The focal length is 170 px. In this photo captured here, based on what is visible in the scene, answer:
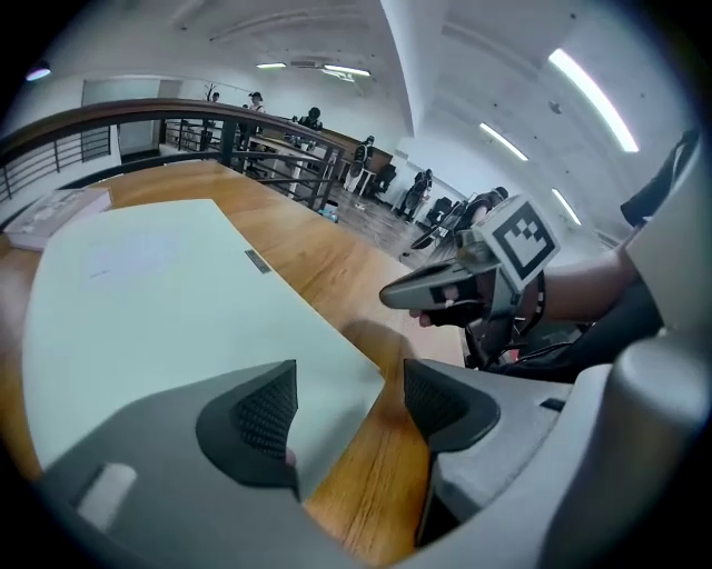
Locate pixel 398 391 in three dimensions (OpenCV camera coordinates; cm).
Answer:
(5.3, 13.2, 17.3)

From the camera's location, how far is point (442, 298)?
156 millimetres

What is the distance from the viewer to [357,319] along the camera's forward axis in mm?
232

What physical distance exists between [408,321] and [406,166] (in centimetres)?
569.6

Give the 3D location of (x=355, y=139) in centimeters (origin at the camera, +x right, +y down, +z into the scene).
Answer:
(4.1, -432.2, 425.9)

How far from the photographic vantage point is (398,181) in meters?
4.716

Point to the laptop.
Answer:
(167,299)

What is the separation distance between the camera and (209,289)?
158 mm

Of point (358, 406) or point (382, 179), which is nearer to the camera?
point (358, 406)

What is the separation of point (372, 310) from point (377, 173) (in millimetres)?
5568

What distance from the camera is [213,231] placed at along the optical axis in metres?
0.220

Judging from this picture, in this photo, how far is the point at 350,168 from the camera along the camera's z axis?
14.099ft

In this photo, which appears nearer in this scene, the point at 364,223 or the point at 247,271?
the point at 247,271

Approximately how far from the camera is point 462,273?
142mm

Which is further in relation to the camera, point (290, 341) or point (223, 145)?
point (223, 145)

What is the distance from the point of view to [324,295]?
0.239 m

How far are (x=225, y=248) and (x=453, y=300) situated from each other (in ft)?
0.994

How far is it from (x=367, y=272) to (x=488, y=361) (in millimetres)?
247
